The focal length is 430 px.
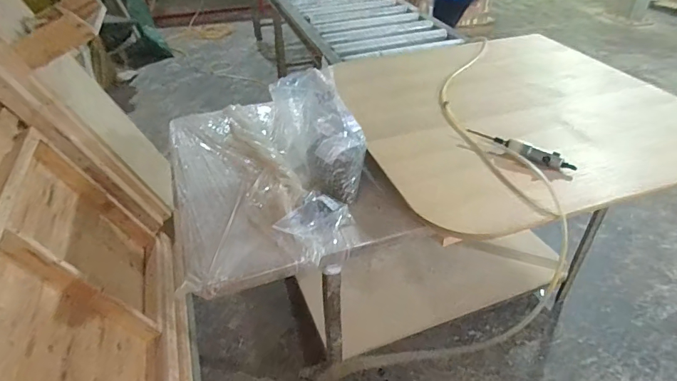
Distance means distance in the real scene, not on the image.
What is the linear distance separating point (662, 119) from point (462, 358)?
0.999 m

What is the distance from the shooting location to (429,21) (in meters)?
2.206

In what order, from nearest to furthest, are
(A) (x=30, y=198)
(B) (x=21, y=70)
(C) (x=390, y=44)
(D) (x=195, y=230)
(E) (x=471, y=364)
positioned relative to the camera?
1. (D) (x=195, y=230)
2. (A) (x=30, y=198)
3. (B) (x=21, y=70)
4. (E) (x=471, y=364)
5. (C) (x=390, y=44)

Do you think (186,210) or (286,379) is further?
(286,379)

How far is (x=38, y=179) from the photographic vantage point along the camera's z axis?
1.264 meters

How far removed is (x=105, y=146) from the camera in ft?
5.206

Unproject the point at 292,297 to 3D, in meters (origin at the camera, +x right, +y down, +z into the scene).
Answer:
(-0.174, 0.406, 1.611)

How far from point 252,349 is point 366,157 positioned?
35.10 inches

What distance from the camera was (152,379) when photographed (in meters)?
1.221

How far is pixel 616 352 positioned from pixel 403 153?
1137mm

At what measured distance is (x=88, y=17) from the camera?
1.414m

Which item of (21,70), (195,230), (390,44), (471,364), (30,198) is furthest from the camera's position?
(390,44)

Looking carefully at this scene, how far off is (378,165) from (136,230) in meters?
1.026

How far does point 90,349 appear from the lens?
1110 mm

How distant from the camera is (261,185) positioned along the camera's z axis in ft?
3.693

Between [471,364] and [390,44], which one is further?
[390,44]

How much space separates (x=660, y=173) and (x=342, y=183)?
0.789 m

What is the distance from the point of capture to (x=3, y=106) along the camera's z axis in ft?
4.232

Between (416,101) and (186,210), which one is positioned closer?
(186,210)

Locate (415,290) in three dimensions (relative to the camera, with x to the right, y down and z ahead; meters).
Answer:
(0.289, 0.378, 1.608)

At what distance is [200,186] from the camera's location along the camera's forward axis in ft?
3.801

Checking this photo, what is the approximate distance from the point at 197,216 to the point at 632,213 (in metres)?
2.012

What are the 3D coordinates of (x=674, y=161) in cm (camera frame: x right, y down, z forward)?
(85.6, -7.4, 108.6)
